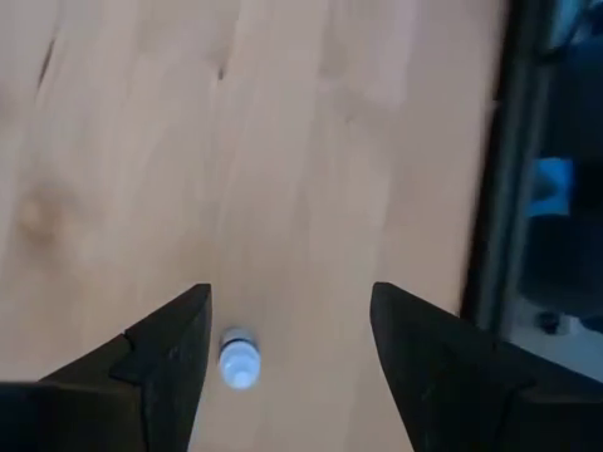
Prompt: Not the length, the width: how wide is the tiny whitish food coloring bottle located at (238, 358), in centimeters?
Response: Around 1.9 centimeters.

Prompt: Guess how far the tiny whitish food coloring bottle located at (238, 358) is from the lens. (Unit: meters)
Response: Around 0.185 meters.

